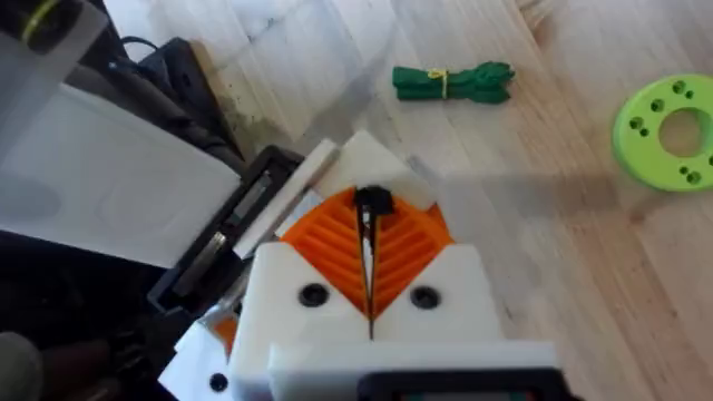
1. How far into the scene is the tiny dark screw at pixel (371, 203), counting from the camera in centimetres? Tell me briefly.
Depth: 18.1 centimetres.
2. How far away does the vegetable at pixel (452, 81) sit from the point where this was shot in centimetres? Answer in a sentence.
That's 33.9 centimetres.
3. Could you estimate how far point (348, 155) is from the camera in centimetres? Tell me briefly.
About 19.4 centimetres.
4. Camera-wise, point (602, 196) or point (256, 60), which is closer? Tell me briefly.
Point (602, 196), it seems.
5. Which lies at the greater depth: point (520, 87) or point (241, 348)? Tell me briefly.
Point (520, 87), by depth.
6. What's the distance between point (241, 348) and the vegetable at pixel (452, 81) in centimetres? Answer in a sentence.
My estimate is 28.2 centimetres.
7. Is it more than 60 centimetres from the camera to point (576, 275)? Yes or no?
No.
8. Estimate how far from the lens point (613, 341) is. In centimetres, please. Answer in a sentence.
Its depth is about 33.9 centimetres.
